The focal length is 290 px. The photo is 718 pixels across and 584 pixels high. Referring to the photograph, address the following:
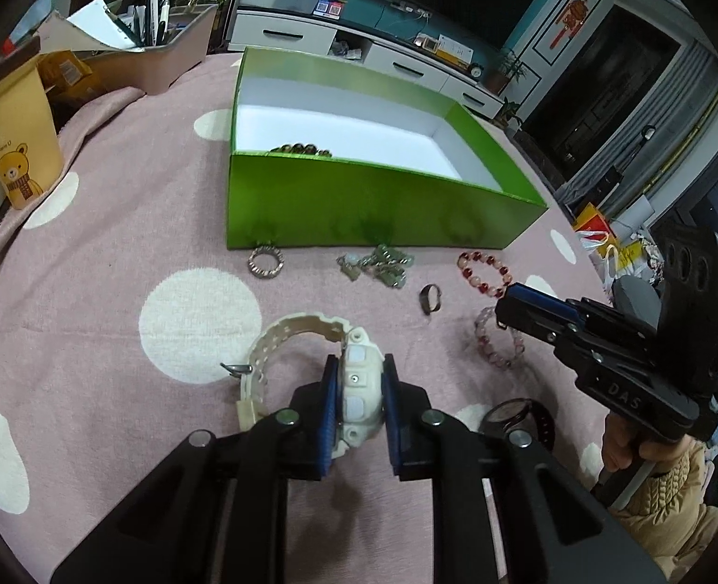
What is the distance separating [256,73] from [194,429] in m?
0.311

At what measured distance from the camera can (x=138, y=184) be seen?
6.29 inches

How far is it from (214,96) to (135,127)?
0.343 ft

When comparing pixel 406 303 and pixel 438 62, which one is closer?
pixel 406 303

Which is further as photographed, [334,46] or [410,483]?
[334,46]

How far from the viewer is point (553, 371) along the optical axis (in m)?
0.228

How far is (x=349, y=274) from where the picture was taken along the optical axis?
19.1 cm

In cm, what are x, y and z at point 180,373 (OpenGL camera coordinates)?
(-9.1, -4.2, -12.2)

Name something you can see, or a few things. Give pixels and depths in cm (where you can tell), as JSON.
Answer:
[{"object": "green box", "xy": [359, 212], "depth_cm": 17.3}, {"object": "pink cloth", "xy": [101, 283]}, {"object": "white watch", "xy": [359, 395], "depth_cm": 9.5}]

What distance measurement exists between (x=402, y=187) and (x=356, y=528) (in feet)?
0.636

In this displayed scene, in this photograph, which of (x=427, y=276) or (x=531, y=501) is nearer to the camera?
(x=531, y=501)

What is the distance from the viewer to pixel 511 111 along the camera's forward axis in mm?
2012

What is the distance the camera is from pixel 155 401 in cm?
10.9

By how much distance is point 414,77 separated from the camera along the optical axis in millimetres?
1514

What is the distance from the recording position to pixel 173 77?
0.758 feet

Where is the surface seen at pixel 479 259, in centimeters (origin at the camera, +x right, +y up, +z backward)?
(11.5, 3.1, -25.7)

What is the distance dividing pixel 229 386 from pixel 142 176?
175mm

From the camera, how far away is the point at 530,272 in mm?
292
